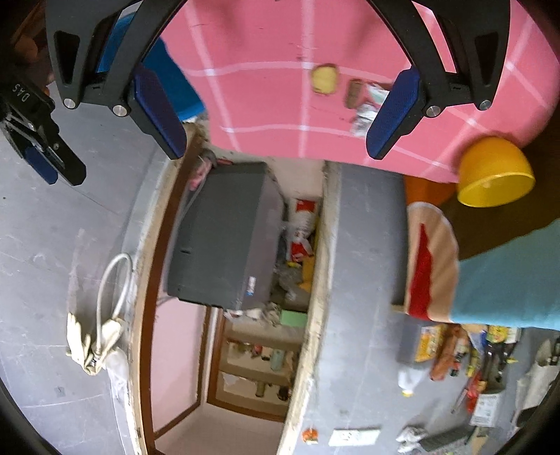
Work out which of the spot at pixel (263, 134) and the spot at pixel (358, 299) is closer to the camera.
Should be the spot at pixel (263, 134).
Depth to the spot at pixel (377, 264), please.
Looks like 60.5cm.
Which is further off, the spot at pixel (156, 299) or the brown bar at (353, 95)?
The more distant is the spot at pixel (156, 299).
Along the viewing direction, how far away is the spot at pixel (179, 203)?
The camera is 93.7cm from the spot at pixel (179, 203).
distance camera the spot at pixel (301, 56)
16.8cm from the camera.
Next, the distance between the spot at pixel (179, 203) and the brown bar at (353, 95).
Best guess: 92.7cm.
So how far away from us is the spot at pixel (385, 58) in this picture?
14.4cm from the camera.
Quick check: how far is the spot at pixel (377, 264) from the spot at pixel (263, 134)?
roughly 52.4cm
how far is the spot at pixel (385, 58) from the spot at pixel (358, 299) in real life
It comes to 60.5cm.
